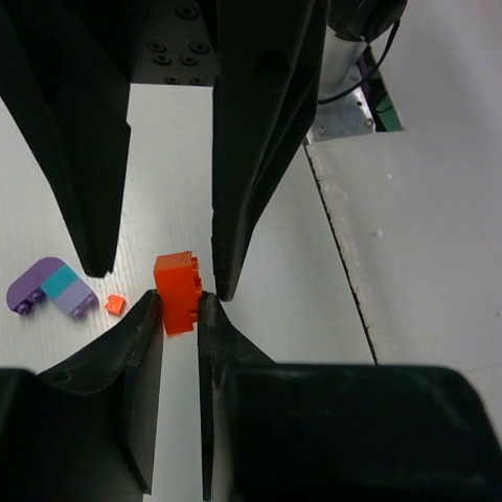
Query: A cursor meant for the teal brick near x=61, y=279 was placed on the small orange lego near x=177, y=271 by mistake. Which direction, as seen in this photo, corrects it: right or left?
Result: left
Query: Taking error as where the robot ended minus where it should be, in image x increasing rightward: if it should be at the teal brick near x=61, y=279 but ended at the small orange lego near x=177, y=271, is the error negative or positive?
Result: positive
